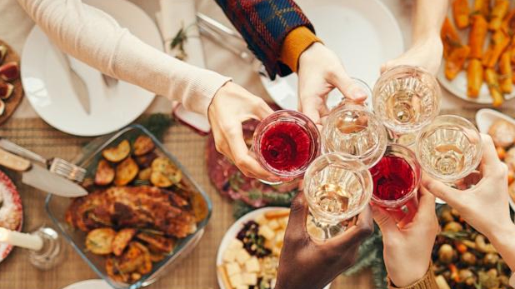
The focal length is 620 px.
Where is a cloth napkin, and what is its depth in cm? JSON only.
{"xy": [192, 49], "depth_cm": 113.1}
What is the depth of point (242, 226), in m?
1.116
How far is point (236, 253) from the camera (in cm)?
110.4
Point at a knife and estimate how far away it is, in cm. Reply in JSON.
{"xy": [31, 171], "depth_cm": 108.8}
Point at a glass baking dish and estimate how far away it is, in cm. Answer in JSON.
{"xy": [80, 236], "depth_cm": 109.0}
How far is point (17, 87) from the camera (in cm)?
115.3
